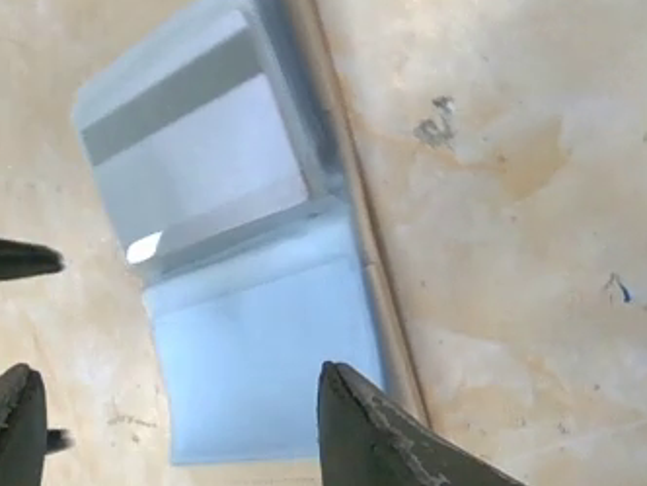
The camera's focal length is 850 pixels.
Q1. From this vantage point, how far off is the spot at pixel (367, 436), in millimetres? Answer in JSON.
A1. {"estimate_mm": 113}

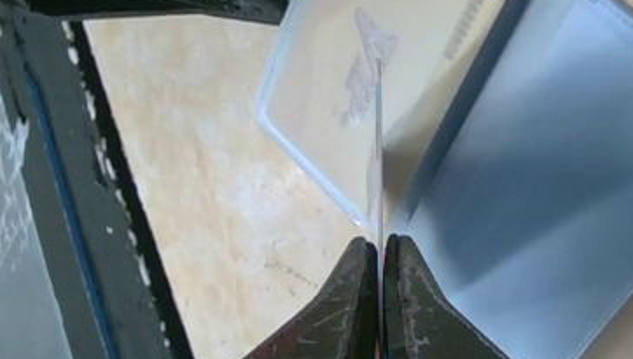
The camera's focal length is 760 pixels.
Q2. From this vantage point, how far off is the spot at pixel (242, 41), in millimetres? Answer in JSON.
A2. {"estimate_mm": 281}

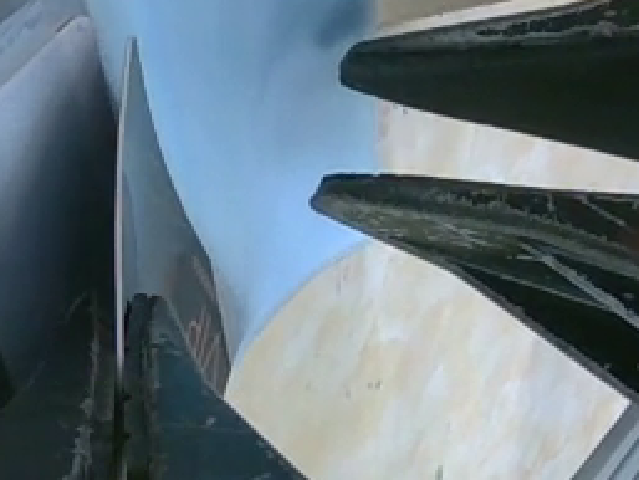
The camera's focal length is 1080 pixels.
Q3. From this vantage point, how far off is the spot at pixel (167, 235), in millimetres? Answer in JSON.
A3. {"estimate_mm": 167}

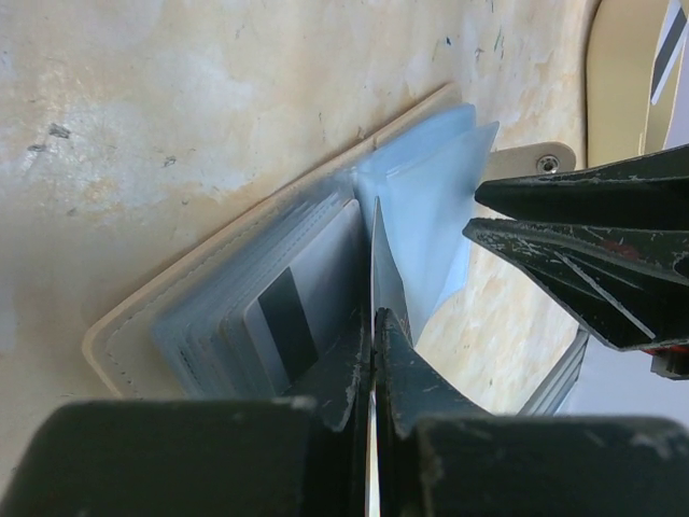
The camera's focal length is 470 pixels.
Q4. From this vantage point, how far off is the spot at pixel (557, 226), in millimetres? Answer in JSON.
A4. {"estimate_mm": 154}

